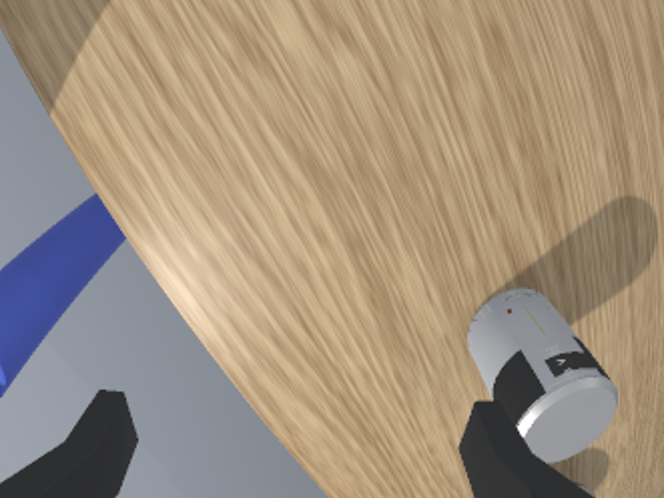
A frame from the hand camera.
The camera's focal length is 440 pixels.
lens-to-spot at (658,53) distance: 23 centimeters
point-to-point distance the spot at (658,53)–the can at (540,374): 24 centimeters
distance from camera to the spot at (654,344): 34 centimeters
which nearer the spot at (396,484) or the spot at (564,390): The spot at (564,390)
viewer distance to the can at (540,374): 23 centimeters
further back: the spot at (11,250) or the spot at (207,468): The spot at (207,468)
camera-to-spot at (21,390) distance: 40 centimeters
